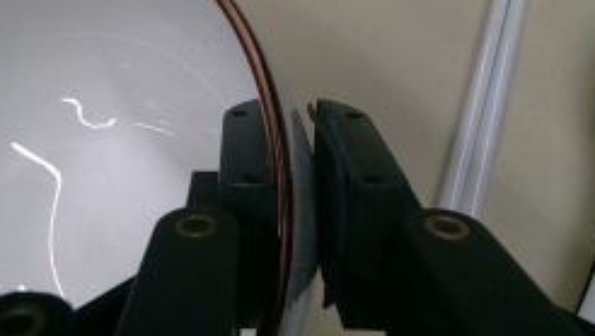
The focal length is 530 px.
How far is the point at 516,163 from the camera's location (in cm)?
20.7

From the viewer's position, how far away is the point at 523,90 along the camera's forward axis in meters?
0.213

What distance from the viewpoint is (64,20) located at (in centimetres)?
15.9

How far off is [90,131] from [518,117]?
16.1cm

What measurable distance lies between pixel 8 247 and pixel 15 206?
15 millimetres

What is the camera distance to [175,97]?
0.170 metres

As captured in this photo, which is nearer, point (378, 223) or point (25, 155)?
point (378, 223)

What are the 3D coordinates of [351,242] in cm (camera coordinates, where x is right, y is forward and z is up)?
(0.8, 8.1, -1.1)

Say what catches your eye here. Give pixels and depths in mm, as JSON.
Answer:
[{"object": "white bowl", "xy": [10, 187], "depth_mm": 182}]

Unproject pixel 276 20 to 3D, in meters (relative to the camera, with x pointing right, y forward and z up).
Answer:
(-0.009, 0.231, 0.066)

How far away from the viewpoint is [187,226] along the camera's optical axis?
0.243ft

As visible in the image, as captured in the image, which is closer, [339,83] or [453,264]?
[453,264]

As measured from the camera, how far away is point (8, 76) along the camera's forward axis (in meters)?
0.170

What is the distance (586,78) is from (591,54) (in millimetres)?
10

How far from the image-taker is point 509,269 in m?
0.068

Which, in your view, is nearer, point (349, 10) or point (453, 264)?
point (453, 264)

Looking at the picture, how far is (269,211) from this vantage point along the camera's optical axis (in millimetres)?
80

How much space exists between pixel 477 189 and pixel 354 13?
8.9cm
